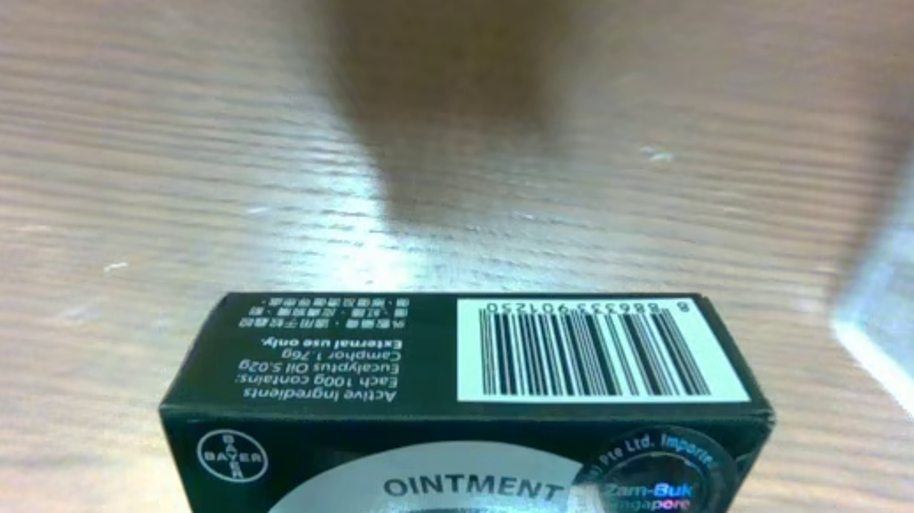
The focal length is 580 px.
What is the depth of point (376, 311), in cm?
6.8
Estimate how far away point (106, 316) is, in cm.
17.7
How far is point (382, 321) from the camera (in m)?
0.07
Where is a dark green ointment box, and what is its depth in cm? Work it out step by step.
Location: (466, 457)
Endpoints: (177, 463), (752, 463)
Size in pixels = 752 - 177 = 575 px
Physical size ≈ 5.9 cm
Distance from the camera = focal length · physical size / size in pixels = 580 · 5.9 / 575 = 6.0 cm
